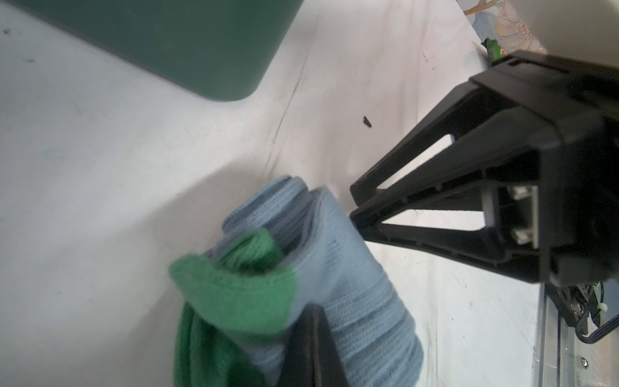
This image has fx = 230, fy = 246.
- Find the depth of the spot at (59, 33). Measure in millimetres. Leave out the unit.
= 101
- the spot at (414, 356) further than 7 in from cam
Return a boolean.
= false
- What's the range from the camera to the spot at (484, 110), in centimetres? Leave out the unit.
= 10.8
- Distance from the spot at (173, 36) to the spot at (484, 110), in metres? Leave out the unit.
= 0.141
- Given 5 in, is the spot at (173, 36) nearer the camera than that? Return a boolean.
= true
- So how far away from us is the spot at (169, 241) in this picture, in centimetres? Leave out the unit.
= 9.9
